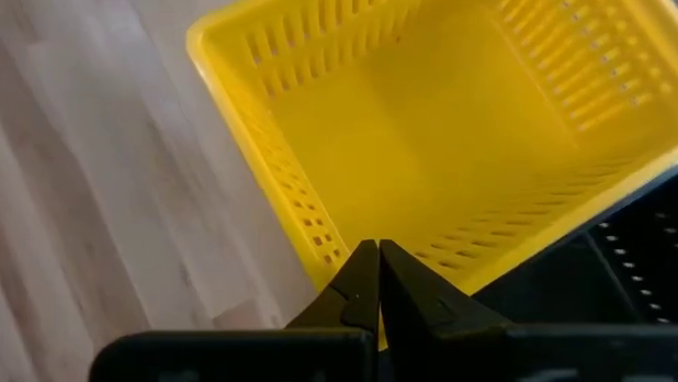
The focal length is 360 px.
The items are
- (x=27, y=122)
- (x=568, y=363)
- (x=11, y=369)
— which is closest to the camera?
(x=568, y=363)

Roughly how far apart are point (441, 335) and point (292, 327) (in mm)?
24

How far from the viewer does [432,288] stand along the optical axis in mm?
73

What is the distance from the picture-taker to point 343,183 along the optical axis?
0.282 meters

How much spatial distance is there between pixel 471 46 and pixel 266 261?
0.837ft

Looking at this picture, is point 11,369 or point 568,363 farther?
point 11,369

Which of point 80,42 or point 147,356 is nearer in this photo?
point 147,356

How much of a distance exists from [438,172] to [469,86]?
0.263ft

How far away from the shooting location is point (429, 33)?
0.988 feet

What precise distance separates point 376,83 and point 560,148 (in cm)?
16.2

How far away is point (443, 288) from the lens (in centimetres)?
7.3

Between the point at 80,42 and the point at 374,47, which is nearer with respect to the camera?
the point at 374,47

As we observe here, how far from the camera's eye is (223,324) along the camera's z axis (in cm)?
29.7

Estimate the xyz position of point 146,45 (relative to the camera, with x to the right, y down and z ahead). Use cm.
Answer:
(-18.1, -13.7, 34.0)

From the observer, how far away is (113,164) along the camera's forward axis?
0.315 m

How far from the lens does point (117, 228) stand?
305 millimetres

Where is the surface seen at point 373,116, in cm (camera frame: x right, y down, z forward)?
(2.8, -6.0, 29.1)

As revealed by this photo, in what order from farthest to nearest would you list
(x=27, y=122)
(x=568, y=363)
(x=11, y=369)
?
(x=27, y=122) → (x=11, y=369) → (x=568, y=363)

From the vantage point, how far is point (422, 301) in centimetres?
6.7

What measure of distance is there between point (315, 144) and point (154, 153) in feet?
0.493

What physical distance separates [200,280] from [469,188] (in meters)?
0.236

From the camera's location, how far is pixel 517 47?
301mm

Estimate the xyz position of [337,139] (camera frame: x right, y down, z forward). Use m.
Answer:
(-0.001, -0.041, 0.286)
